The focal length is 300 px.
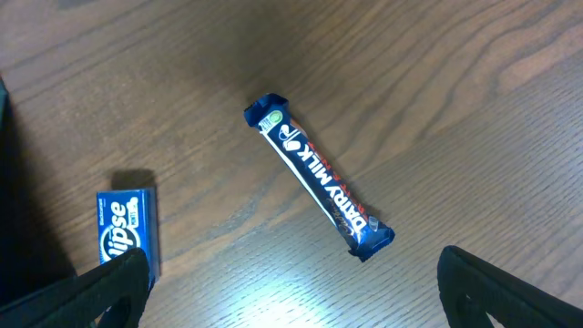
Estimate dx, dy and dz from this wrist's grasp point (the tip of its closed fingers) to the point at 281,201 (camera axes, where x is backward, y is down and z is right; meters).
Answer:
(-0.150, -0.003, -0.005)

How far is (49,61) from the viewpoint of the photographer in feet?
0.828

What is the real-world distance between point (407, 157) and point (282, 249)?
0.420 ft

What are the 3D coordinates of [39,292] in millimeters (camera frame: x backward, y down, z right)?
(-209, 92, -178)

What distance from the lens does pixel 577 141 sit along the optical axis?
0.240 m

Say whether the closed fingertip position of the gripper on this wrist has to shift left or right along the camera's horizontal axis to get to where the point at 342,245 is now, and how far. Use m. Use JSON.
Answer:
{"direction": "right", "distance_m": 0.044}

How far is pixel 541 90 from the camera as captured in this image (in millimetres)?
242

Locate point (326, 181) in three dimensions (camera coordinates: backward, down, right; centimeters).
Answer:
(-21.5, 1.4, 2.7)

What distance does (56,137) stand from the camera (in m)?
0.251

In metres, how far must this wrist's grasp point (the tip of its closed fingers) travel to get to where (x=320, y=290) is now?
0.166

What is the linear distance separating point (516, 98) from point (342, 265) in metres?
0.199

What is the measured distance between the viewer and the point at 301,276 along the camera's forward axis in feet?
0.798

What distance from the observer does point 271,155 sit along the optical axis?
246 mm

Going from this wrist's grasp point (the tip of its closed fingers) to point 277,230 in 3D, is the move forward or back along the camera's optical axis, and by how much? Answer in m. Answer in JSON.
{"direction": "forward", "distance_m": 0.150}

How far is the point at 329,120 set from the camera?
0.245 metres

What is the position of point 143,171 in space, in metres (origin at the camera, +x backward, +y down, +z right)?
(-0.248, 0.008, -0.123)

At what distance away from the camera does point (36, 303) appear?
0.209 feet

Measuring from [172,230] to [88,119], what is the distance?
0.119 metres

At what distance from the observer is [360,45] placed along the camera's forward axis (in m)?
0.246

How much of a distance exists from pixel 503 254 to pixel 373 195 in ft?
0.384

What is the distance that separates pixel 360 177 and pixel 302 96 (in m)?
0.082

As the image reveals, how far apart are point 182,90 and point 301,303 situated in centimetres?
20.4
